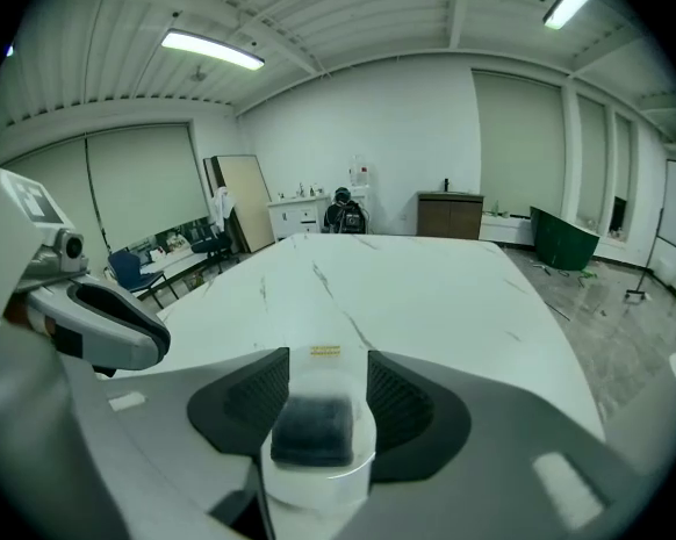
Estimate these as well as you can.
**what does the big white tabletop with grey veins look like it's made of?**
marble or marble-look stone

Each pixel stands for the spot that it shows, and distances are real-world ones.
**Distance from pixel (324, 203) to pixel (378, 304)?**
Around 285 cm, point to point.

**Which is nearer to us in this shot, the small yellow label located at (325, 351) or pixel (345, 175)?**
The small yellow label located at (325, 351) is the nearer one.

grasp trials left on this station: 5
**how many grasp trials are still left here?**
There are 5 grasp trials left.

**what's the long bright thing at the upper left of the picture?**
a ceiling light

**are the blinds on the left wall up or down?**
pulled down

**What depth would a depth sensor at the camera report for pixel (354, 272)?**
Roughly 36 cm from the viewpoint.

